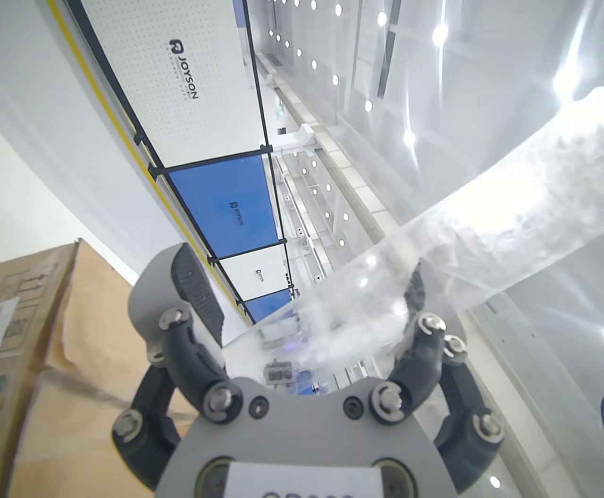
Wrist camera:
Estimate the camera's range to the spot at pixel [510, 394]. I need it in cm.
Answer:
Approximately 383.5 cm
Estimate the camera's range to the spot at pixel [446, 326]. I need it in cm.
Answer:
Approximately 8.5 cm
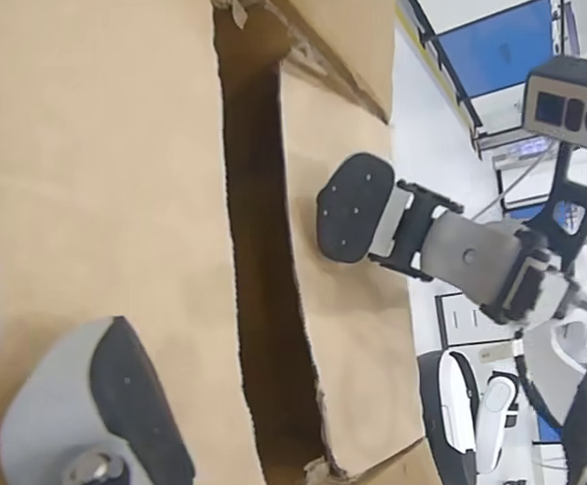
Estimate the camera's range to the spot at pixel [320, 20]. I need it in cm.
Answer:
Approximately 27.1 cm
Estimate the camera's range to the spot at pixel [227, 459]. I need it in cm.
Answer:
Approximately 14.7 cm
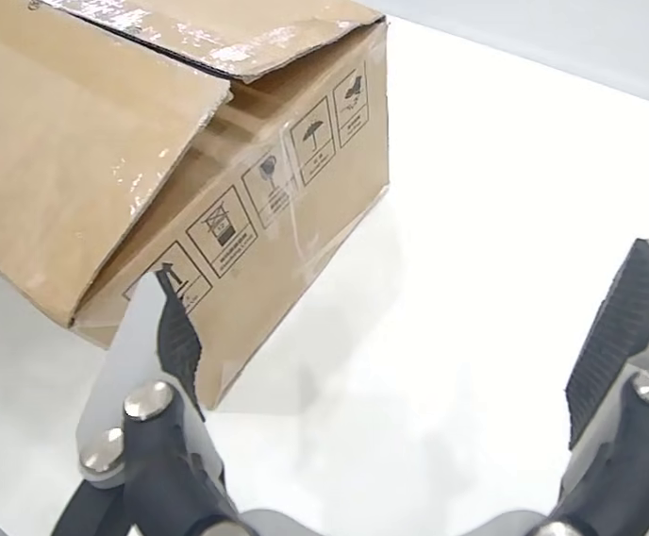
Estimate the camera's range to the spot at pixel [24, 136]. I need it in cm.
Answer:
Approximately 25.3 cm
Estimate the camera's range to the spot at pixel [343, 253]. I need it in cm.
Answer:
Approximately 37.8 cm
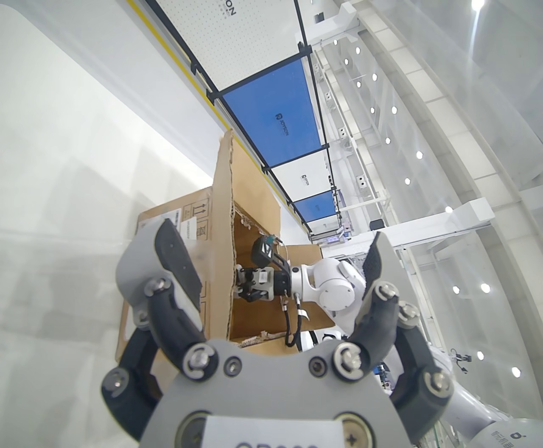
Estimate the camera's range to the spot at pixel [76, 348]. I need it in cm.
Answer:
Approximately 22.6 cm
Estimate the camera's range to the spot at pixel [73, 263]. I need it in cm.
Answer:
Approximately 24.8 cm
